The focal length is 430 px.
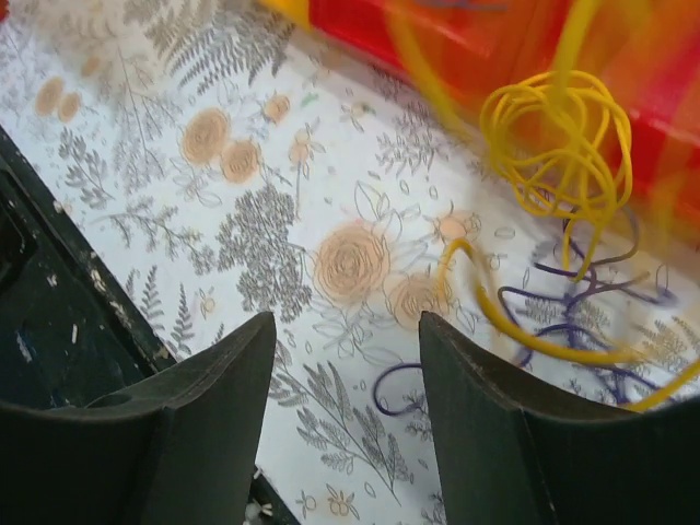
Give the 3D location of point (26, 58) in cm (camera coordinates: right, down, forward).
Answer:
(-32.2, -20.8, 42.3)

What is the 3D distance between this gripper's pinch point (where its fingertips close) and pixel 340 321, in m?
0.063

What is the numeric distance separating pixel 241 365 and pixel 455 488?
0.190 feet

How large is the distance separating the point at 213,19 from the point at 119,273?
0.196 m

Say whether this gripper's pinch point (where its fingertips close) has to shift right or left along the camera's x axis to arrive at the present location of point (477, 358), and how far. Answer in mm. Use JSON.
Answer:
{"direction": "right", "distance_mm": 31}

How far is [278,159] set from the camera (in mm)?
254

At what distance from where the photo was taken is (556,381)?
0.167 meters

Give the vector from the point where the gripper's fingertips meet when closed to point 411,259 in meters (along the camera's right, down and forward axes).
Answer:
(0.030, -0.023, 0.055)

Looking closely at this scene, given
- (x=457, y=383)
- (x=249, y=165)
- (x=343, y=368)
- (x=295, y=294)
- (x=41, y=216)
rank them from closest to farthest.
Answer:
(x=457, y=383) → (x=343, y=368) → (x=295, y=294) → (x=249, y=165) → (x=41, y=216)

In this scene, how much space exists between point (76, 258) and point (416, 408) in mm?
281

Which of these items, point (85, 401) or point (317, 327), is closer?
point (317, 327)

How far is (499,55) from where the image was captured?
157 mm

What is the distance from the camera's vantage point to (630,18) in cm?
17.6

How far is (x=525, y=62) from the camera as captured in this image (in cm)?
15.1

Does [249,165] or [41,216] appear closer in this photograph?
[249,165]

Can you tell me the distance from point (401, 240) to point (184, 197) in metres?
0.155

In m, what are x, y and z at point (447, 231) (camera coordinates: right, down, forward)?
(0.045, -0.017, 0.200)

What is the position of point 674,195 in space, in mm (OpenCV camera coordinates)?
(104, -23, 136)

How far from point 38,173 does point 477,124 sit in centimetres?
36.4

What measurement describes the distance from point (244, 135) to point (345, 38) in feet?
0.299

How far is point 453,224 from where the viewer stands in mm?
199

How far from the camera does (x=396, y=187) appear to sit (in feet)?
0.710

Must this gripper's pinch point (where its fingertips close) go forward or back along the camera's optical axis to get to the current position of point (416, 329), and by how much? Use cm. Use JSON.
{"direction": "forward", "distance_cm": 4.6}

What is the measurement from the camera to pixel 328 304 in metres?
0.217

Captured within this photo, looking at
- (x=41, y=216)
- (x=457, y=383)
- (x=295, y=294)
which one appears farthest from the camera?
(x=41, y=216)

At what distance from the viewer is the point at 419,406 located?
18.6 centimetres

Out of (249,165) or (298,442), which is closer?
(298,442)
